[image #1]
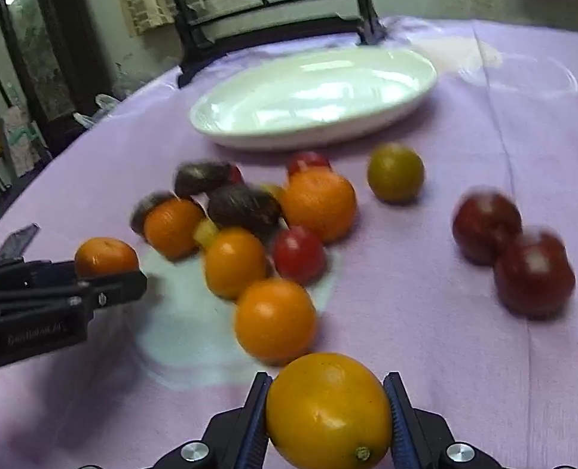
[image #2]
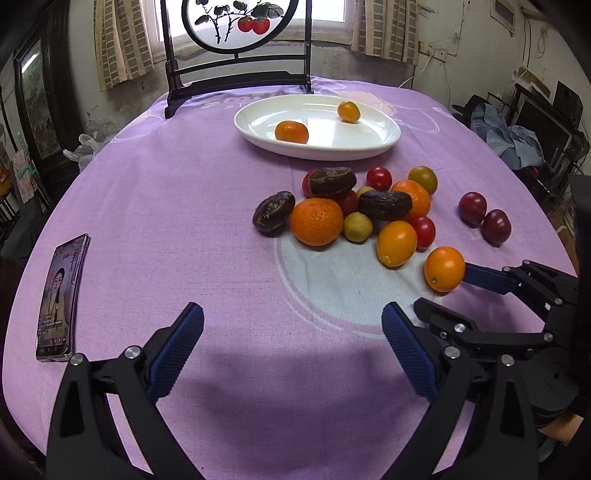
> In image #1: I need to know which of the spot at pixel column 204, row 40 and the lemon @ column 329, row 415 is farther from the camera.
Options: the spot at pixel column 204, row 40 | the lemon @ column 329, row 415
the spot at pixel column 204, row 40
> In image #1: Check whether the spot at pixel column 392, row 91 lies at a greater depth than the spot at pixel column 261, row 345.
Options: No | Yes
Yes
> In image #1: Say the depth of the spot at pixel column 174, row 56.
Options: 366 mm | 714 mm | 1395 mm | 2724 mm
1395 mm
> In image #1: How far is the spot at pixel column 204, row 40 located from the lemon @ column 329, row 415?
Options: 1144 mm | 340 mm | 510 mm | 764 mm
764 mm
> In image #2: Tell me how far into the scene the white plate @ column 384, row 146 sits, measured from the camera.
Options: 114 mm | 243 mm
243 mm
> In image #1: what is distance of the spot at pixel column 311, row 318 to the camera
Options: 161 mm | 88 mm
161 mm
